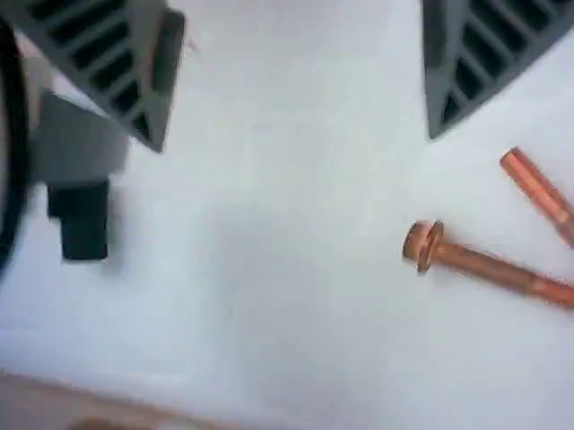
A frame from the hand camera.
From where the picture was taken, pixel (57,350) is about 238 millimetres away.
In the real scene, pixel (19,298) and pixel (97,357) are separated by 56 millimetres, point to point.
